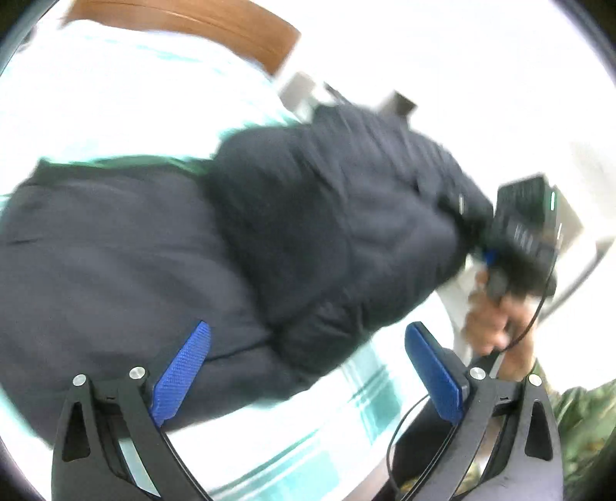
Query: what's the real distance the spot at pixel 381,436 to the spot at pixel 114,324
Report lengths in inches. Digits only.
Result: 13.9
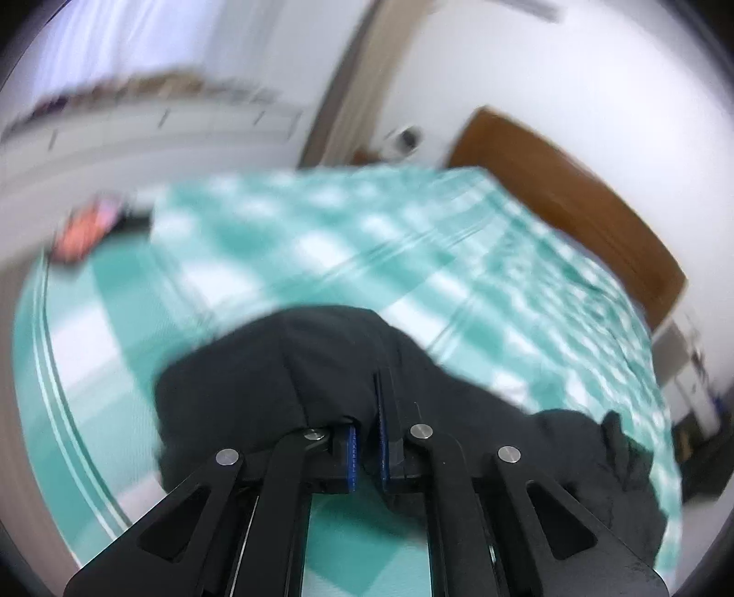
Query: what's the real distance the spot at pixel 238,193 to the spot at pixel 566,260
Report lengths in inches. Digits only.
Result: 53.6
